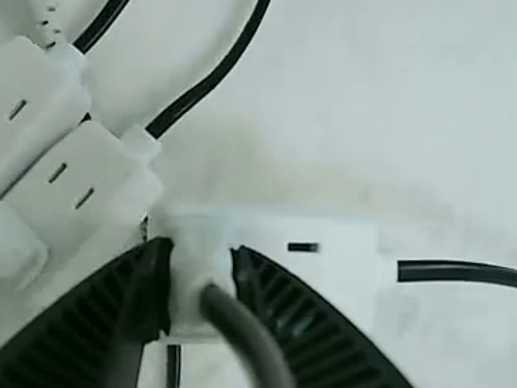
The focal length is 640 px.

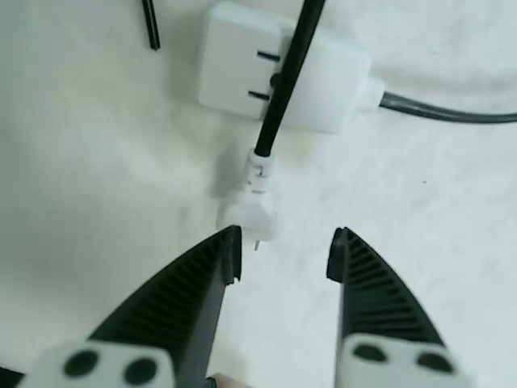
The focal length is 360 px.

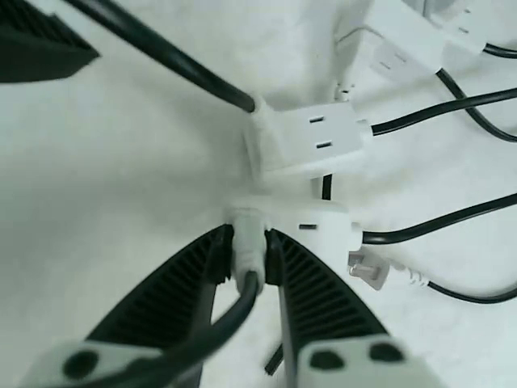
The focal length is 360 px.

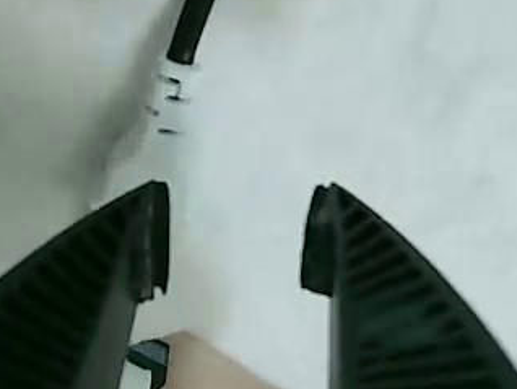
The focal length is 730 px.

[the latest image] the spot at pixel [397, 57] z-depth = 14.5 cm
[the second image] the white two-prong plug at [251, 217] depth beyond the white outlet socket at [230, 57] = 3.0 cm
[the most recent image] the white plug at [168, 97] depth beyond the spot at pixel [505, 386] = 6.1 cm
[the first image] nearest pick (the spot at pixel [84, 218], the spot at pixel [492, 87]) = The spot at pixel [84, 218]
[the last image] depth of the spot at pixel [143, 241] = 12.1 cm
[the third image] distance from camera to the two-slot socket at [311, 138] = 15.7 cm
